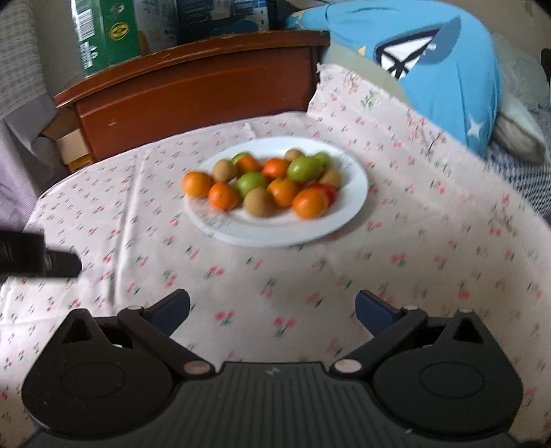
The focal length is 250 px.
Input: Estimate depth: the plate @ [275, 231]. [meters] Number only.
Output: 0.232
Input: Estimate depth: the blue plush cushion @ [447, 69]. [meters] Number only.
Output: 0.166
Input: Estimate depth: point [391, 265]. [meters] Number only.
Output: 0.201
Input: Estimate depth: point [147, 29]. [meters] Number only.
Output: 0.294
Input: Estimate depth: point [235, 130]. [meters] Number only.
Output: 0.416
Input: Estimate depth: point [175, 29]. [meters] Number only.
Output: 0.457
